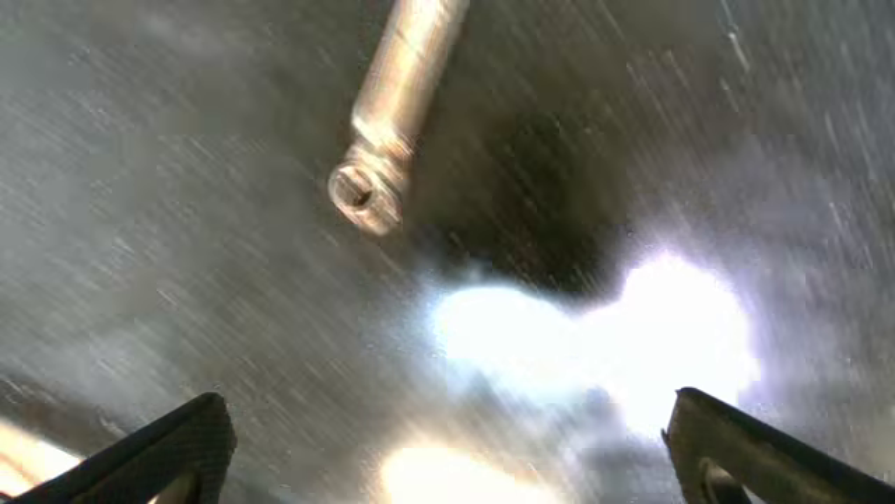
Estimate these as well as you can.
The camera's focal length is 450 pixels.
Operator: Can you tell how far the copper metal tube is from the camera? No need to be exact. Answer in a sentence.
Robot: Seen from the camera, the copper metal tube lies at a depth of 16 cm.
